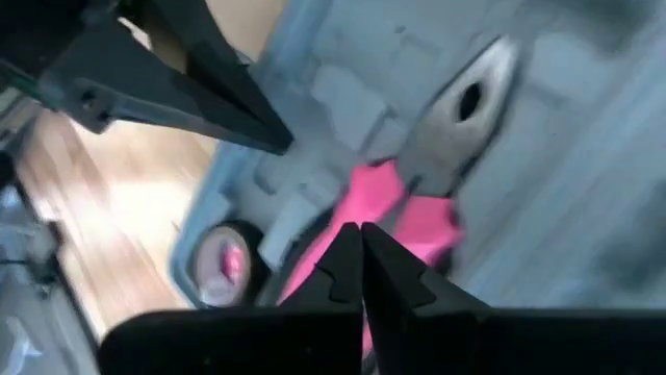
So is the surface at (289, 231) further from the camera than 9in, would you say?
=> No.
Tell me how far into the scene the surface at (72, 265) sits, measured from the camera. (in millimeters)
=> Around 272mm.
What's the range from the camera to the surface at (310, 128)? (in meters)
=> Around 0.155m.
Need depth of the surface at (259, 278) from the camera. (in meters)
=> Around 0.159m.
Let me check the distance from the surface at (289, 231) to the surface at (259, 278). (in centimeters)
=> Around 2.9cm.
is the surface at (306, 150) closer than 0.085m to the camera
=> No.
